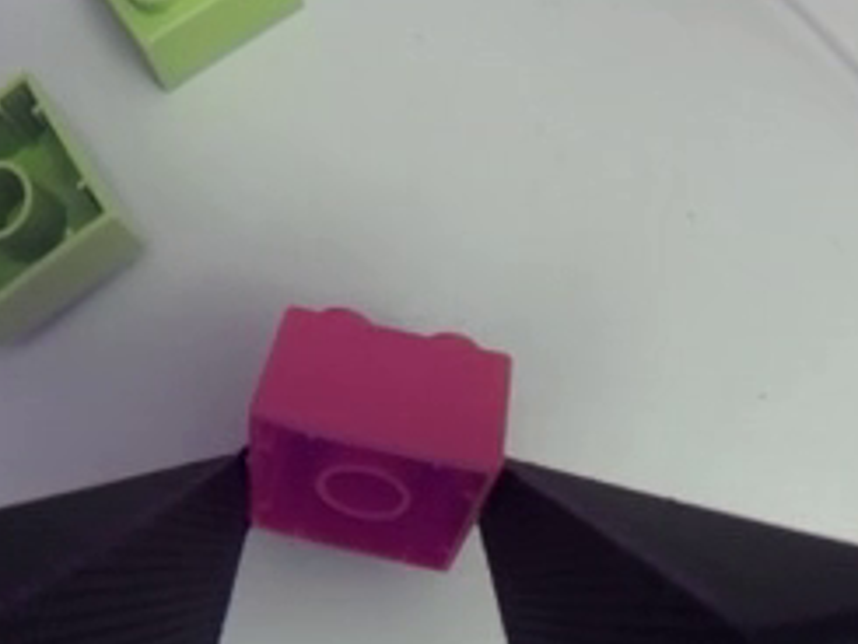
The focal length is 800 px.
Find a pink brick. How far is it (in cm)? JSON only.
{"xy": [379, 407], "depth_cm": 11.9}
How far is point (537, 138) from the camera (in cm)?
14.1
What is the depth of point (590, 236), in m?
0.137
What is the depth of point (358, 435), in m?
0.115
